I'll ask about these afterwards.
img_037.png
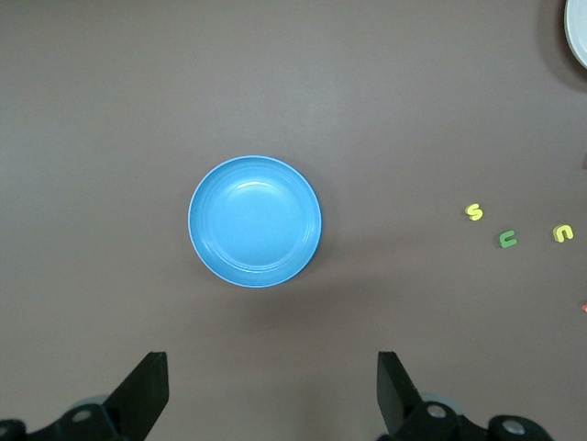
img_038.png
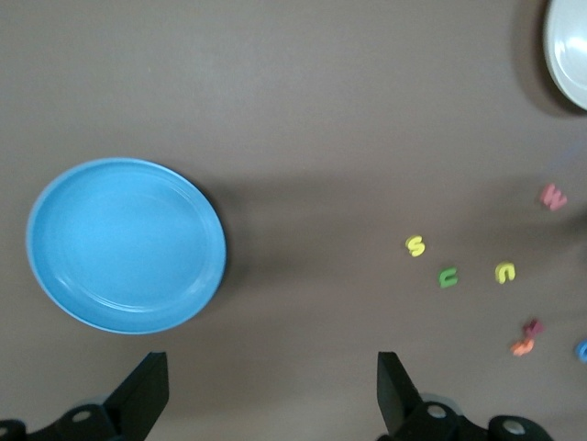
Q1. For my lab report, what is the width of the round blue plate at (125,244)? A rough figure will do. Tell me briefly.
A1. About 20 cm.

